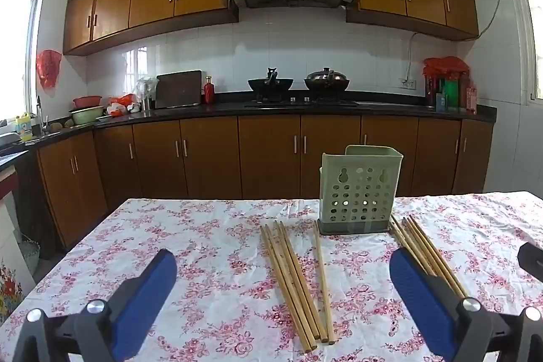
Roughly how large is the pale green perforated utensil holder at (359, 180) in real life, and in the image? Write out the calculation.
True size ~ 14.8 cm
Opposite edges: (358, 233), (362, 145)
Size in pixels = sqrt((362 - 358)**2 + (233 - 145)**2) = 88 px
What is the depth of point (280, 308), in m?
0.266
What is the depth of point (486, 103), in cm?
149.2
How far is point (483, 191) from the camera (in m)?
1.607
